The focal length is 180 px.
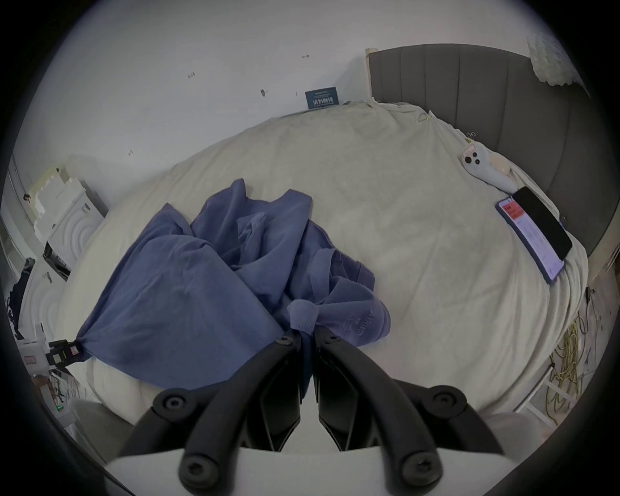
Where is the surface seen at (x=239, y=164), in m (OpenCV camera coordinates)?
(-0.194, -0.230, 0.445)

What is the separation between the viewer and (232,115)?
0.804 metres

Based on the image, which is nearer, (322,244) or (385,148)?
(322,244)

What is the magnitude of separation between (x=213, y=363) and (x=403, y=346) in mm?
196

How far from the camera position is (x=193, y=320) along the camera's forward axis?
189mm

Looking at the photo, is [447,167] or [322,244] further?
[447,167]

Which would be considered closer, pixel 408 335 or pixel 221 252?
pixel 408 335

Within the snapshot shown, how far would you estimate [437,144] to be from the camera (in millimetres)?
308

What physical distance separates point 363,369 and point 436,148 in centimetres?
44.1

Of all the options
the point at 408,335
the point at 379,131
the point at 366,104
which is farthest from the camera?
the point at 366,104

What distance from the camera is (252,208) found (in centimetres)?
29.1

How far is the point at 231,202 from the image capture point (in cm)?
29.7

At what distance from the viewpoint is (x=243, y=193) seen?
310mm

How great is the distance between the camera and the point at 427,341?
13.4cm

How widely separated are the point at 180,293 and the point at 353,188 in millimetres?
305

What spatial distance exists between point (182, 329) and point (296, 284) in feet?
0.541

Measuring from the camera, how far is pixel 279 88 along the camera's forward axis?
0.746 m

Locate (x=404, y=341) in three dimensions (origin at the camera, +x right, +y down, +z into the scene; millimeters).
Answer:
(86, 86, 141)

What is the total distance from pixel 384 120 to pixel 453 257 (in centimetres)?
48.6

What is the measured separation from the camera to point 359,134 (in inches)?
15.86

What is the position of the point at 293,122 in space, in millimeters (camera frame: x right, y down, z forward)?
(-70, -512, 635)

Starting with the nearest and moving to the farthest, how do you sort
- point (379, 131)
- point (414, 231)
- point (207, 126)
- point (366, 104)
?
point (414, 231) → point (379, 131) → point (366, 104) → point (207, 126)

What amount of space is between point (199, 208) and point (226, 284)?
0.252 m
